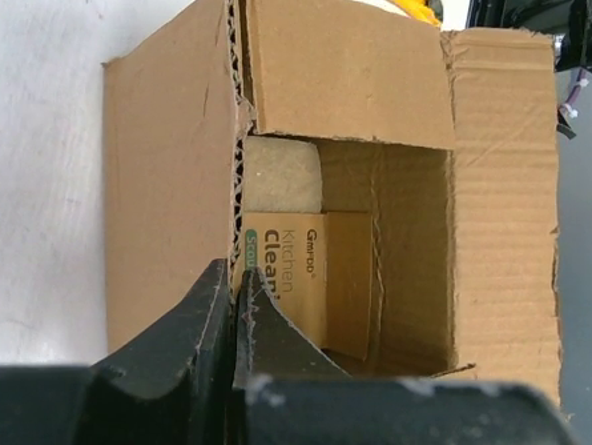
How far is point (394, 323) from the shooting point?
253mm

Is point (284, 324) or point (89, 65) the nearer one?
point (284, 324)

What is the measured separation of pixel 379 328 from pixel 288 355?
7.14 inches

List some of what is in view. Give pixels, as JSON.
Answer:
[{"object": "scouring-pad pack", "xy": [290, 265]}]

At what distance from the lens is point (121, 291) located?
0.855 ft

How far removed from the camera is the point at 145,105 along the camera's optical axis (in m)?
0.234

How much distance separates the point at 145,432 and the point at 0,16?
269 mm

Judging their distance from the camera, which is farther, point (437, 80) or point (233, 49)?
point (437, 80)

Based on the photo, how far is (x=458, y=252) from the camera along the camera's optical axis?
231 millimetres

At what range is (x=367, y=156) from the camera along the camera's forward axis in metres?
0.262

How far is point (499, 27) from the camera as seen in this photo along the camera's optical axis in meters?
0.476

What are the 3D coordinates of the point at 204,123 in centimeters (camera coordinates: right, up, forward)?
(-3.3, 3.6, 18.7)

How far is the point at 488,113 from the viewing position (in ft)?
0.776

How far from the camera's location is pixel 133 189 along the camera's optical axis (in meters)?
0.244

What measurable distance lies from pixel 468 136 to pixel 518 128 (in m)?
0.026

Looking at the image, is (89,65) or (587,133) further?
(587,133)

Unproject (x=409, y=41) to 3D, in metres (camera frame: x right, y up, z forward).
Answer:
(0.046, 0.075, 0.219)

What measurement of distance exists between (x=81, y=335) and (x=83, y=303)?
1.7 centimetres
